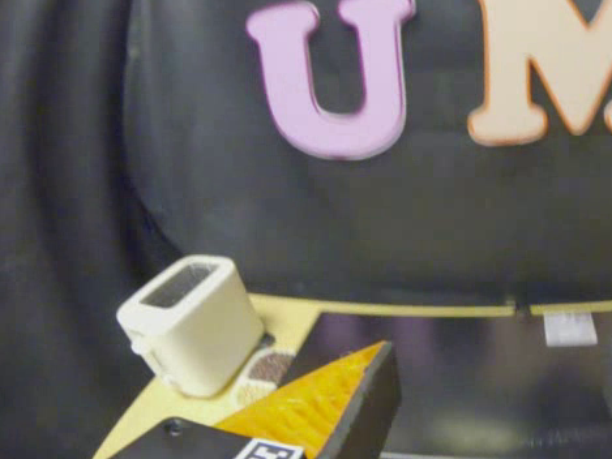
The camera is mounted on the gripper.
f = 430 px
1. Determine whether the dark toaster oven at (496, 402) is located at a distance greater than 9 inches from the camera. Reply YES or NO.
YES
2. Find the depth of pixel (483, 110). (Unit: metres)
0.560
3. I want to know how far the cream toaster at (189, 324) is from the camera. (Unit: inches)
23.1
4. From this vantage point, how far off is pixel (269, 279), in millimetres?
912
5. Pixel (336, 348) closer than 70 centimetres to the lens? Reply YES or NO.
YES
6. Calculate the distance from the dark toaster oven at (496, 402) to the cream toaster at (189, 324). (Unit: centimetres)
43.2
